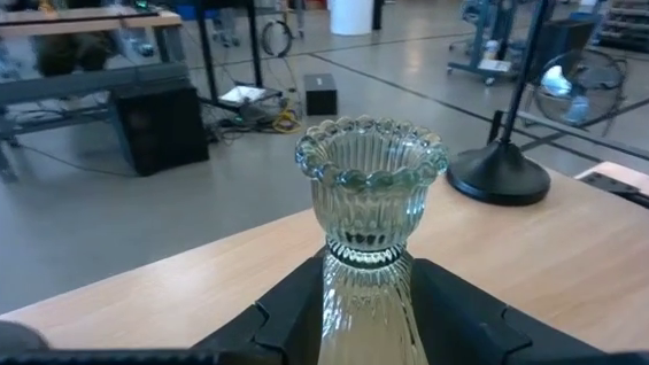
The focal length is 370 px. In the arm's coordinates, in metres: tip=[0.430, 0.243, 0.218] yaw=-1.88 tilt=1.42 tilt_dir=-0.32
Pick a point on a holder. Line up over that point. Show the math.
Holder: pixel (369, 247)
Spot straight below the gripper: (369, 273)
Offset right in the image ≈ -0.001 m
Offset up in the image ≈ -0.006 m (measured parallel to the ground, though from here the point appears above the landing spot)
Image right, in the arm's axes = (cos(yaw), sin(yaw)) = (cos(-1.88), sin(-1.88)) = (-0.304, -0.953)
Image up, in the arm's axes = (-sin(yaw), cos(yaw)) = (0.953, -0.304)
Move = offset right × image right + offset up × image up = -0.001 × (-0.304, -0.953) + (-0.006) × (0.953, -0.304) = (-0.005, 0.003) m
New position = tip + move = (0.430, 0.243) + (-0.005, 0.003) = (0.425, 0.246) m
Length of the move = √((-0.005)² + 0.003²) = 0.006 m
Lined up before moving (within 0.02 m)? 0.006 < 0.02, so yes
